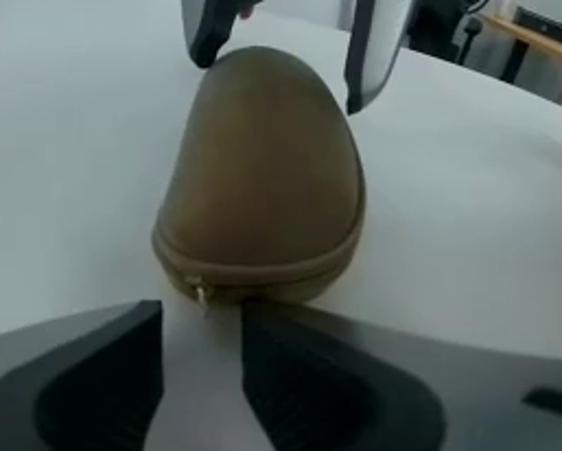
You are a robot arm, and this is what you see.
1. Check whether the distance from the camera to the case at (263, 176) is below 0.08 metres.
no
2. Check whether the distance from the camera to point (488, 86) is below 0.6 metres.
yes
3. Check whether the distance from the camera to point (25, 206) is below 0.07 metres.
no
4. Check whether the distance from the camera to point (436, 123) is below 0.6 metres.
yes
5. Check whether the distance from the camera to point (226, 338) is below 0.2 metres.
yes
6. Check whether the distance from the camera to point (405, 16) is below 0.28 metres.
yes
